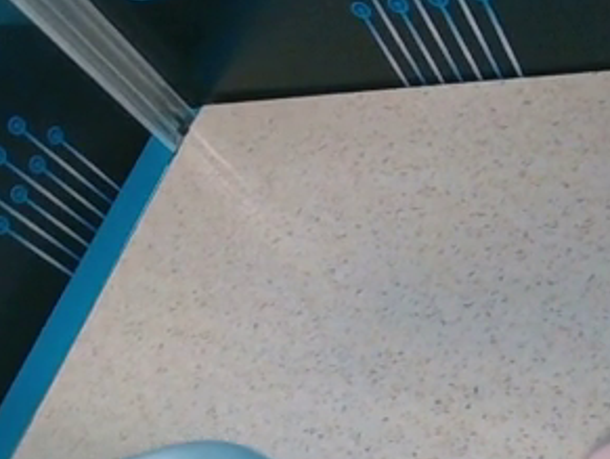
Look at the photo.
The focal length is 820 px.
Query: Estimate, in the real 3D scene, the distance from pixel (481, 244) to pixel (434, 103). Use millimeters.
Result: About 165 mm.
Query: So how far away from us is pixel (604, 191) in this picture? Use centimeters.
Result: Around 55.7 cm.
